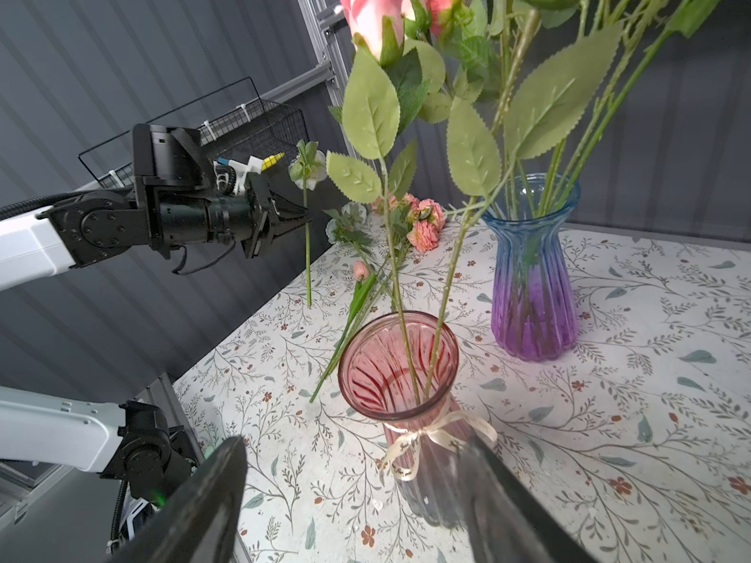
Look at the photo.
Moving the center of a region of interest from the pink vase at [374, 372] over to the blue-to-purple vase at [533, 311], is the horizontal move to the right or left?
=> Right
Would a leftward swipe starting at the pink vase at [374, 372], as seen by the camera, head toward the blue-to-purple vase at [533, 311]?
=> No
